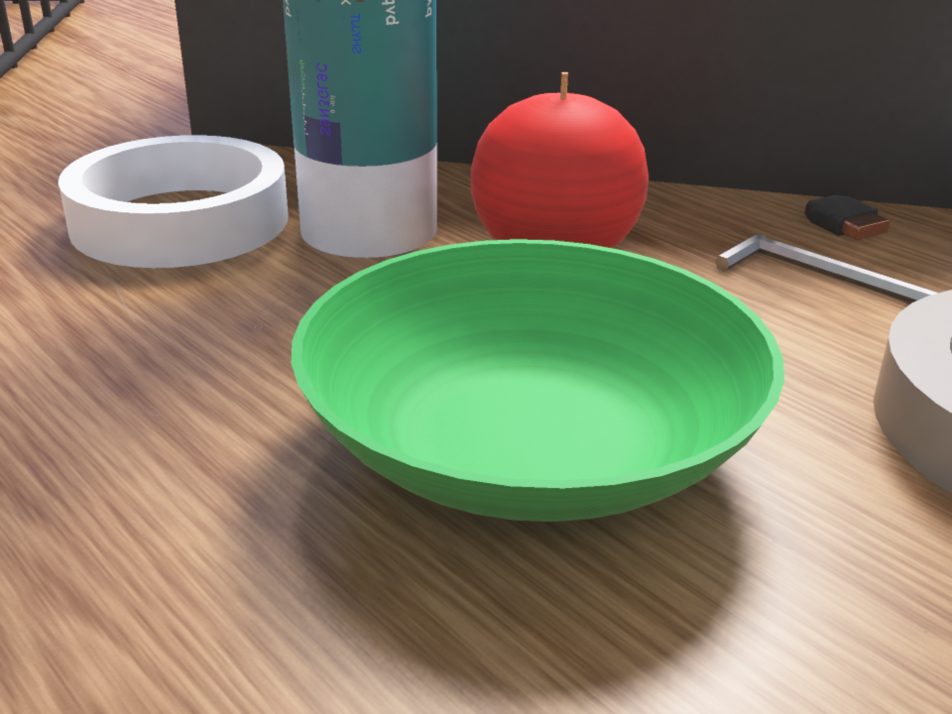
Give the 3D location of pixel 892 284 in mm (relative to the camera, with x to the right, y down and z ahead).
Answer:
(164, -29, 411)

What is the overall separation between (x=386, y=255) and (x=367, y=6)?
10.1 centimetres

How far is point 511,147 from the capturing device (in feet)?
1.31

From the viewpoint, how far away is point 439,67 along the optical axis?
515mm

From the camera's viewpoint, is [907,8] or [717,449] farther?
[907,8]

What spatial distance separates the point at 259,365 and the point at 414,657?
146 millimetres

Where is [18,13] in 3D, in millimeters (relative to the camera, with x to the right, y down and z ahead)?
(-353, -265, 809)

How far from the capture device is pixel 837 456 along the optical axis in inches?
12.63

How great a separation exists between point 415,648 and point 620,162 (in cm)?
21.8

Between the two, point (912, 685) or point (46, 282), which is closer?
point (912, 685)

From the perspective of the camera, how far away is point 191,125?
56.1cm

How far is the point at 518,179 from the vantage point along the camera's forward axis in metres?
0.40

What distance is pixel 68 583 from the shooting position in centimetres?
26.8

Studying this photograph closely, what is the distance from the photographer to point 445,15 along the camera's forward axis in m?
0.50

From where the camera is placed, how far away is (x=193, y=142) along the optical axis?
48.8 cm

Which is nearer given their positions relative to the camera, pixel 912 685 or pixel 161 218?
pixel 912 685

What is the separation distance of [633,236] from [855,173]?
0.12 metres
